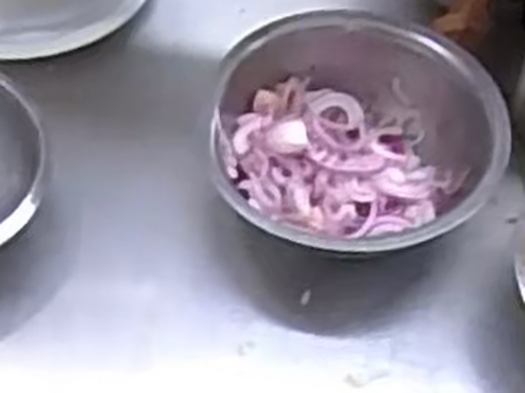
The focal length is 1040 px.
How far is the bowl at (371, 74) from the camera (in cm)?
62.0
